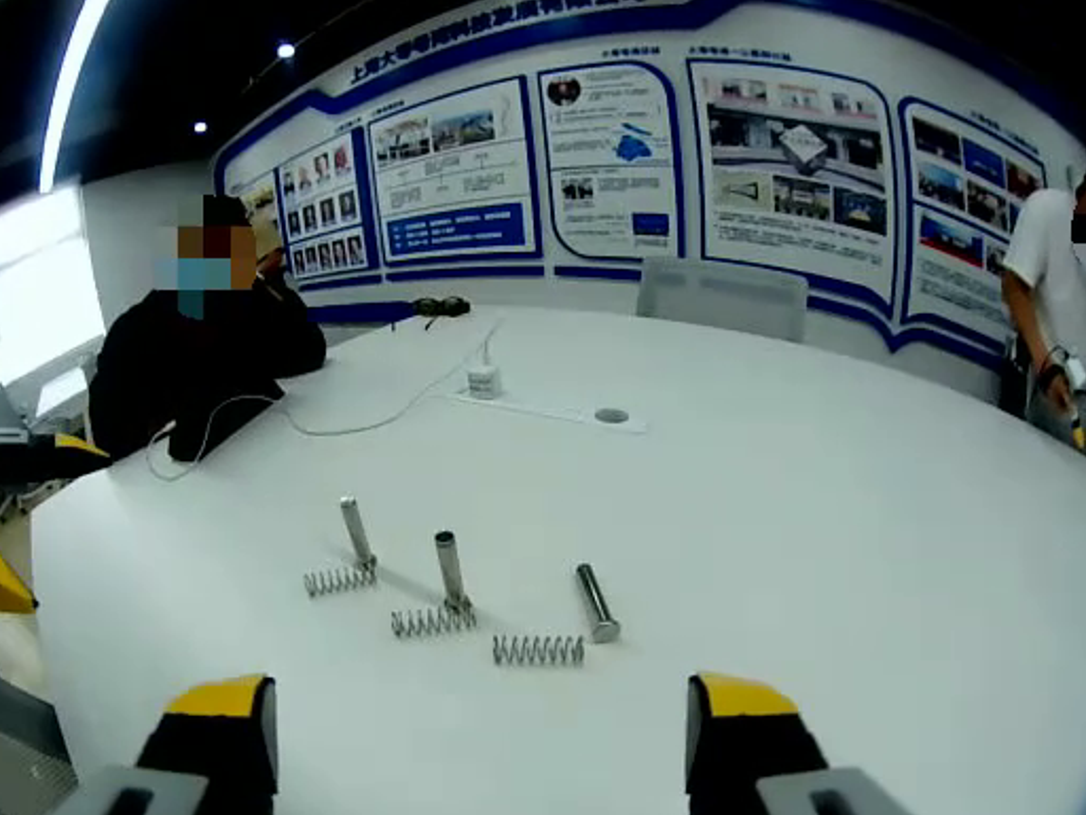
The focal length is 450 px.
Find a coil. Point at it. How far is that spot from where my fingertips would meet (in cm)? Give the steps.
Where the fingertips would meet: at (497, 675), depth ≈ 12.5 cm
Coil: at (422, 621), depth ≈ 26.8 cm
Ahead = object depth - fingertip depth = 26.8 - 12.5 = 14.3 cm
Right of the fingertips ≈ -4.3 cm
Down from the fingertips ≈ 3.2 cm
Total distance = √(ahead² + right² + down²) = √(14.3² + (-4.3)² + 3.2²) = 15.3 cm
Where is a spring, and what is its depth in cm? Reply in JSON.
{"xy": [511, 648], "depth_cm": 24.7}
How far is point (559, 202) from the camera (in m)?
1.97
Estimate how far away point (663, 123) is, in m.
1.45
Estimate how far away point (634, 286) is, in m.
2.01
